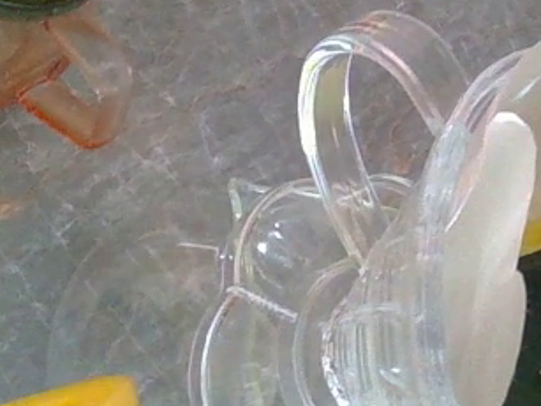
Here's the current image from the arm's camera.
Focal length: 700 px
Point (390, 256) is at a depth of 4 in.
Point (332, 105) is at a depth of 5 in.
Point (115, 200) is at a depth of 11 in.
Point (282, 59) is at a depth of 13 in.
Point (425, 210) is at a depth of 4 in.
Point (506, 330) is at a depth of 4 in.
